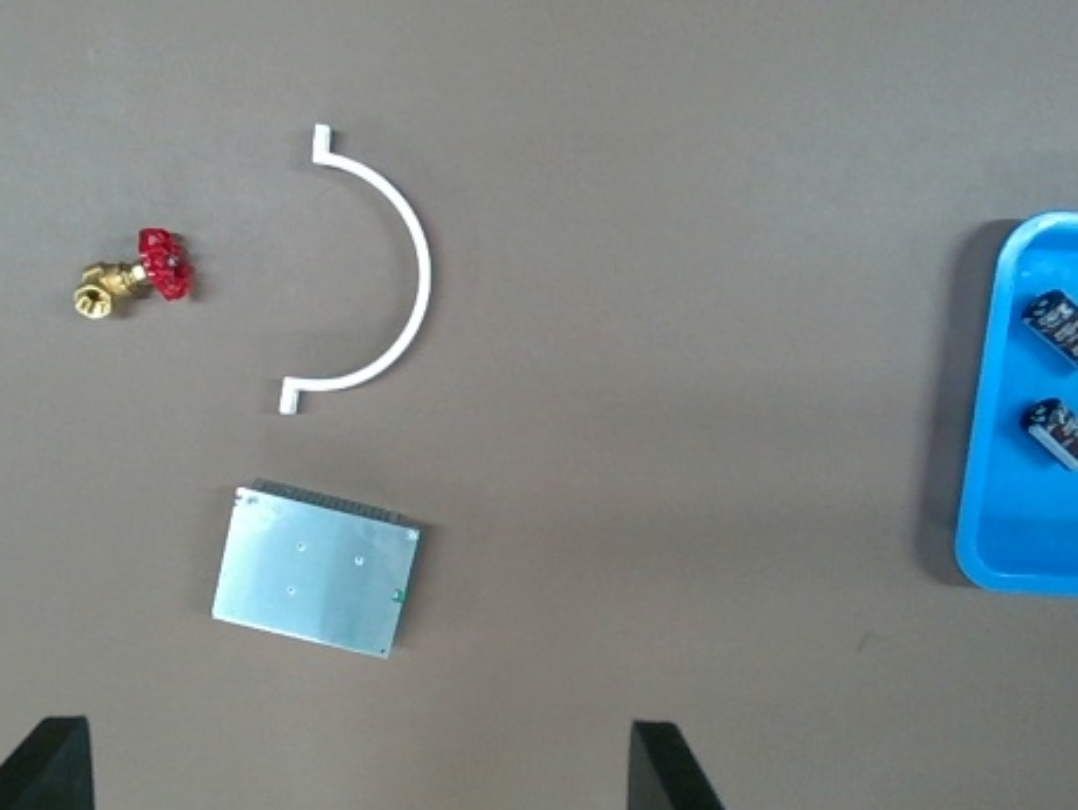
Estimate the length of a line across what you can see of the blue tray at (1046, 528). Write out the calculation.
True size ≈ 26.2 cm
Opposite edges: (1059, 213), (1059, 592)
Apparent size = 592 − 213 = 379 px
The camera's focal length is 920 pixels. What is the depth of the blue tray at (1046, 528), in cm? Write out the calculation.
Distance from the camera = focal length × true size / apparent size = 920 × 26.2 / 379 = 63.6 cm
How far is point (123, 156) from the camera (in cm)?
63.4
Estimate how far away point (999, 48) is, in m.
0.613
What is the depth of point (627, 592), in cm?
67.7
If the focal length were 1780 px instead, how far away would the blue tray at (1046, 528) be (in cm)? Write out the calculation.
Distance from the camera = focal length × true size / apparent size = 1780 × 26.2 / 379 = 123.1 cm
